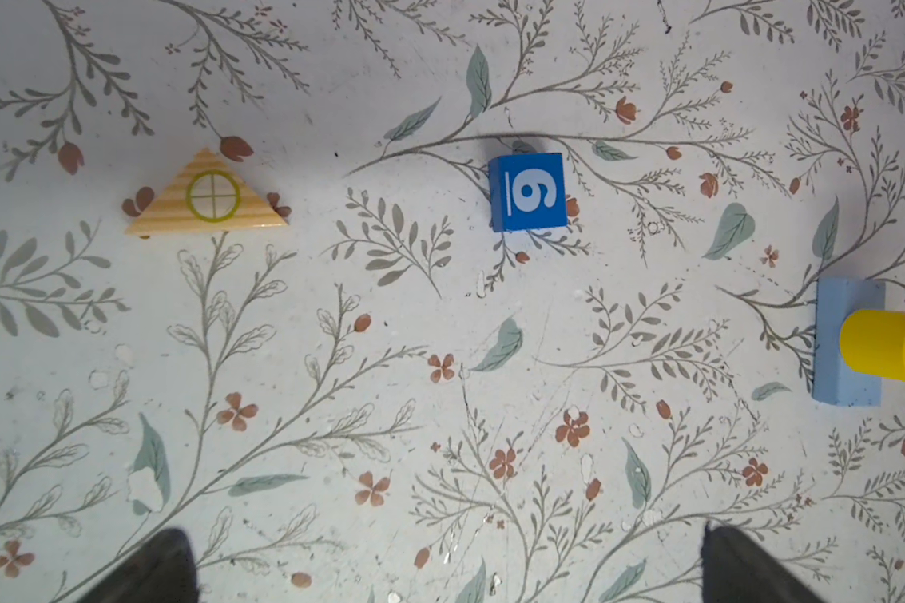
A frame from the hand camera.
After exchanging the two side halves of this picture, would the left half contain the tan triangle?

no

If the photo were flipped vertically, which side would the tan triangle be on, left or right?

left

